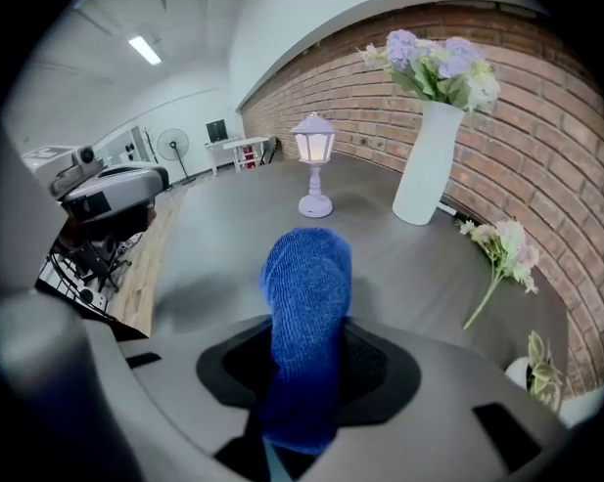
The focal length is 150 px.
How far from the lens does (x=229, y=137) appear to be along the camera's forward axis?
314.7cm

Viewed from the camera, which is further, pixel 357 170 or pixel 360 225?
pixel 357 170

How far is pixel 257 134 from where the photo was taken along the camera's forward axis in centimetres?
218.1

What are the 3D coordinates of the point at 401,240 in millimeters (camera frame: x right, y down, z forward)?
(183, -2, 239)

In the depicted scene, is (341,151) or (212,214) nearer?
(212,214)

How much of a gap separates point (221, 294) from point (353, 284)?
18.5 cm

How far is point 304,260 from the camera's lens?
9.9 centimetres

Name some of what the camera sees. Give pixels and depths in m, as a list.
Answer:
- cloth (306, 271): 0.096 m

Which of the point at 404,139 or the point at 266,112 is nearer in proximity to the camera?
the point at 404,139

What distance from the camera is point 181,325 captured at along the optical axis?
156 mm

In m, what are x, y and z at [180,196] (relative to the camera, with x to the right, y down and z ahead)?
(-2.604, -0.972, 2.619)

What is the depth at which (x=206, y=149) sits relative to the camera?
3078mm

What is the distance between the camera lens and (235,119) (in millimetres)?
2945

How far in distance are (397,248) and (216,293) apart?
11.64 inches

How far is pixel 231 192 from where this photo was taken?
447mm

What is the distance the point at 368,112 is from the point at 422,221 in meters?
0.581

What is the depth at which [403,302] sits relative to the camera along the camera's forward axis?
15.8 centimetres

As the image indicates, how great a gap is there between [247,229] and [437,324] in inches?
13.77
